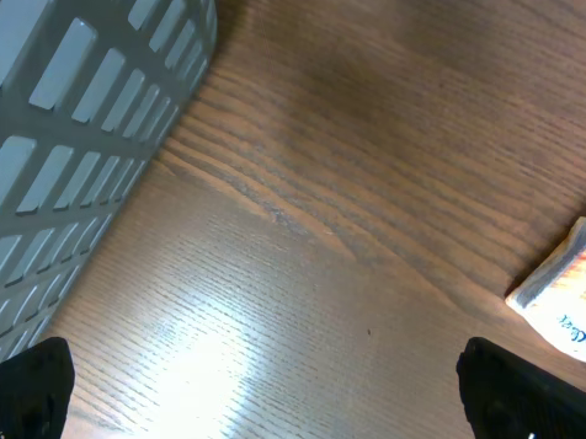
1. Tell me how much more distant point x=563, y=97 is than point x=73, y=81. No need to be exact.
around 156 millimetres
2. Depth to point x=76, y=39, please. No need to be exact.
around 104 millimetres
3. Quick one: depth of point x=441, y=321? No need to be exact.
around 273 millimetres
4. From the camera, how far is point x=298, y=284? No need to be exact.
around 273 millimetres
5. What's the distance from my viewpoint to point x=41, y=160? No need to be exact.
around 120 millimetres
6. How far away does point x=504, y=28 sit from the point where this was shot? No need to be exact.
around 268 millimetres
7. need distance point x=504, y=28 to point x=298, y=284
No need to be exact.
around 214 millimetres
